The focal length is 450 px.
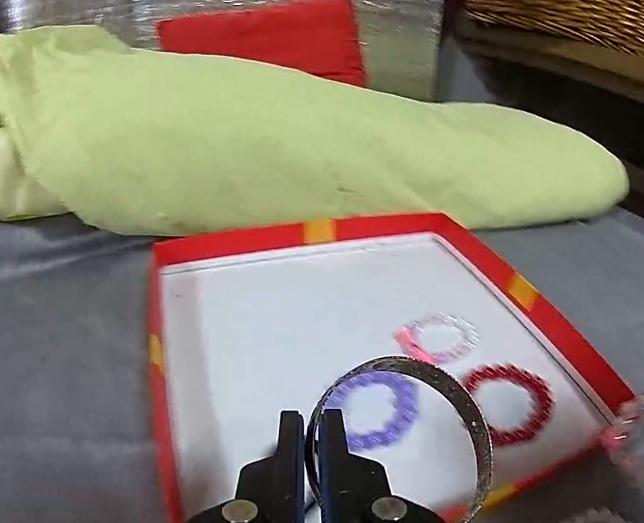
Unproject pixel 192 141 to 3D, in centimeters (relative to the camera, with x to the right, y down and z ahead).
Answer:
(-10.9, -10.5, 36.1)

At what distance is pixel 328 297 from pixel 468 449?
0.157 m

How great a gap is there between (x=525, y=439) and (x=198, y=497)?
18.3 centimetres

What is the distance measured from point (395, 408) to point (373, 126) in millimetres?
273

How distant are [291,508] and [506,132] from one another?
19.90 inches

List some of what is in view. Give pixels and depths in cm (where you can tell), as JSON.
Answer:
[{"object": "red tray", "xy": [557, 330], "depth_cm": 28.6}, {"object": "silver bangle", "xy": [477, 427]}]

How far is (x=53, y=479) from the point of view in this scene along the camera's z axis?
0.189 metres

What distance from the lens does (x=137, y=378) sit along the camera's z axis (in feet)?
0.860

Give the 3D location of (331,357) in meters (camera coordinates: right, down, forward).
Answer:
(0.006, 0.061, 0.281)

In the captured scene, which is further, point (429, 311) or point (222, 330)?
point (429, 311)

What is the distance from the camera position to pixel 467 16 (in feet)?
2.646

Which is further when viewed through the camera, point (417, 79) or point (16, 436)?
point (417, 79)

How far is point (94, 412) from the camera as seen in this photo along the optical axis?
235mm

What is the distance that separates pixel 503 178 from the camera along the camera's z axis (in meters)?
0.444

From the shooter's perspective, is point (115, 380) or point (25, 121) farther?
point (25, 121)

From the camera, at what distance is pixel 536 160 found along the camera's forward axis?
0.461m

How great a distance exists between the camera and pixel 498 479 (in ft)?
0.664

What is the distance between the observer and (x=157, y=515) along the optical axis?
0.600ft
